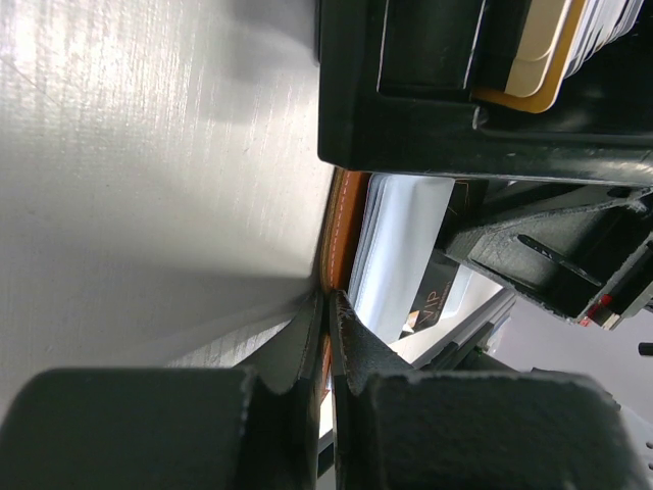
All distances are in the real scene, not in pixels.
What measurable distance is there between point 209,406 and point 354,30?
6.3 centimetres

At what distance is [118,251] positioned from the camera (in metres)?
0.084

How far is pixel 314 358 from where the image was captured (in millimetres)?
83

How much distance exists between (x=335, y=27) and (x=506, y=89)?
0.034m

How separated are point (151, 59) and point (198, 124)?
0.016 meters

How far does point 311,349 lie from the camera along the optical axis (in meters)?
0.090

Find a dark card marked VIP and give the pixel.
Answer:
[437, 298]

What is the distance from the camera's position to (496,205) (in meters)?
0.180

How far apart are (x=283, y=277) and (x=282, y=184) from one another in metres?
0.035

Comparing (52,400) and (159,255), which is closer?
(52,400)

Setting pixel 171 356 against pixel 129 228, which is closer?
pixel 129 228

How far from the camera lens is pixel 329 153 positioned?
0.263 feet

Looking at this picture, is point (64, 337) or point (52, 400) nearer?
point (52, 400)

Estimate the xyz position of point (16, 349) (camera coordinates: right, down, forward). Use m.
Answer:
(-0.060, 0.019, 0.076)

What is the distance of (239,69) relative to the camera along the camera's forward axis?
0.289ft

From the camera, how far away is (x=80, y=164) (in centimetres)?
7.1

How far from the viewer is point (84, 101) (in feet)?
0.222

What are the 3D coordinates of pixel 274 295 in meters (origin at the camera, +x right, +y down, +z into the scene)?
(-0.018, 0.015, 0.136)
